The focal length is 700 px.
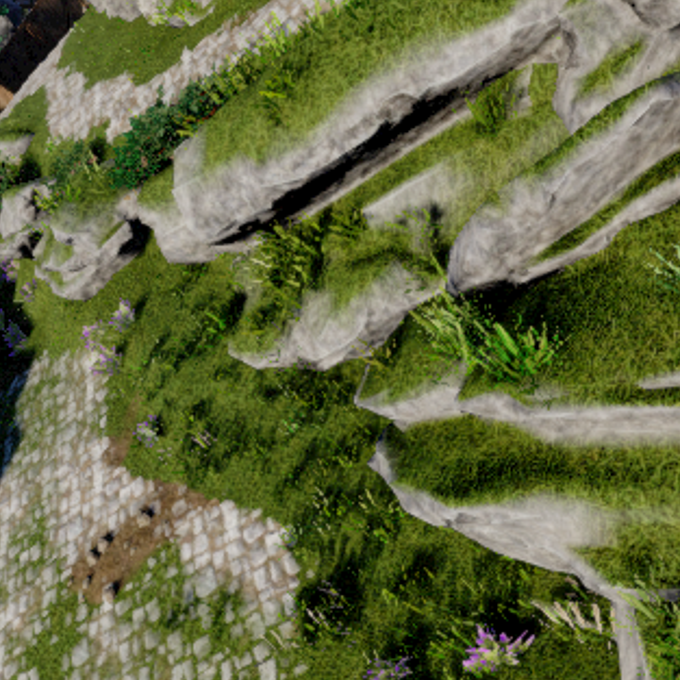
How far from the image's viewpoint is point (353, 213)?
11.5 m

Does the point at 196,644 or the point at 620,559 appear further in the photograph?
the point at 196,644

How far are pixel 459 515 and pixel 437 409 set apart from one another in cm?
161

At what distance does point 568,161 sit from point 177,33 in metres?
14.7

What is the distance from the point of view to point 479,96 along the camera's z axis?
373 inches

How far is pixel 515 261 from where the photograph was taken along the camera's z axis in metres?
8.44

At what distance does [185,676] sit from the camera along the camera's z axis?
958cm

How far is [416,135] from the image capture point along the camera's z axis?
11003 mm

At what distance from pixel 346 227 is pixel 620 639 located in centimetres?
724

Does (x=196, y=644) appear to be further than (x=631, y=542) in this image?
Yes

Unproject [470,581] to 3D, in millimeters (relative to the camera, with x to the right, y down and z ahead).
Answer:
(1619, 3072, 8654)

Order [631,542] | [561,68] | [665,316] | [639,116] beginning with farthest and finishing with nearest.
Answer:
[561,68] → [639,116] → [665,316] → [631,542]

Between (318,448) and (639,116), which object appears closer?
(639,116)

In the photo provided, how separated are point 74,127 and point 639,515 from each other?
18754 mm

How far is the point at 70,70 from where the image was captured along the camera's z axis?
23.4 metres

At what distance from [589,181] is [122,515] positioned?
9.37 metres

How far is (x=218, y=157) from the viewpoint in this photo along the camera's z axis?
11.8 meters

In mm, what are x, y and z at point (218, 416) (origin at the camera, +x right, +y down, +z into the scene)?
(-2275, 1452, 12620)

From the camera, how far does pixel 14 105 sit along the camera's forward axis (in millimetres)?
25440

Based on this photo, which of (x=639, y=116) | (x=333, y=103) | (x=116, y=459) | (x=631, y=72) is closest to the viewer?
(x=639, y=116)

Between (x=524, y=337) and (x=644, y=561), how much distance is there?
7.62 ft

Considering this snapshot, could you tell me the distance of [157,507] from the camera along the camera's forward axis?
39.8 ft

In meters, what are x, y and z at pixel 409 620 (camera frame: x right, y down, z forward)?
(0.89, 3.65, 8.70)
